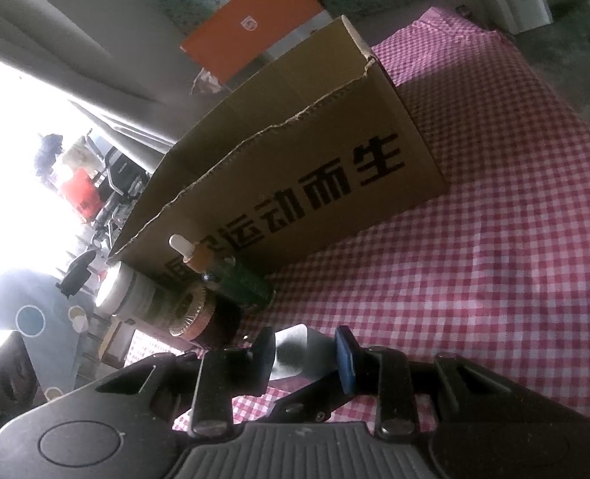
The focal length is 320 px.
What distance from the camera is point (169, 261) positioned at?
275mm

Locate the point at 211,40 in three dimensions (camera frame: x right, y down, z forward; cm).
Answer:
(-26.5, -62.8, 84.7)

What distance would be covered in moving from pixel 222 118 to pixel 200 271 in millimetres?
239

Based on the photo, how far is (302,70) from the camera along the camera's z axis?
336 mm

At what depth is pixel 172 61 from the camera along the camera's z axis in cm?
127.5

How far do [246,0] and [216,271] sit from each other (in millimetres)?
912

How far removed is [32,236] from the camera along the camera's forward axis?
163.6cm

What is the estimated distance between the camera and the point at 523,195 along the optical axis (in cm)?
16.3

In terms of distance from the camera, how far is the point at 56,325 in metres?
1.604

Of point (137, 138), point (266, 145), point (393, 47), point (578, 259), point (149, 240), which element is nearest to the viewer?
point (578, 259)

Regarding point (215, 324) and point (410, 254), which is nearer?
point (410, 254)

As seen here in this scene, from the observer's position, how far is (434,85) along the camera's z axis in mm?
288

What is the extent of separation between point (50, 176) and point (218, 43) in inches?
70.28

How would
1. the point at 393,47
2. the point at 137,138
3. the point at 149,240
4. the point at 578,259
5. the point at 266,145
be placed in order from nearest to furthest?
the point at 578,259 < the point at 266,145 < the point at 149,240 < the point at 393,47 < the point at 137,138

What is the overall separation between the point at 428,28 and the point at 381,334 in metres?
0.430

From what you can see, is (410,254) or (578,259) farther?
(410,254)

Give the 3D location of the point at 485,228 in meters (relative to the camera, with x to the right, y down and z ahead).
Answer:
(0.114, -0.008, 0.170)

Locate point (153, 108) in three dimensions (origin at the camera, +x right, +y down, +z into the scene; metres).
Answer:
(-0.584, -0.546, 1.159)

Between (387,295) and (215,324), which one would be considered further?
(215,324)

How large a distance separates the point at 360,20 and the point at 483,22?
595 mm

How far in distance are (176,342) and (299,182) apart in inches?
8.05

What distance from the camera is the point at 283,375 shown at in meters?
0.121

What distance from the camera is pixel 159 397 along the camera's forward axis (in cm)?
6.5
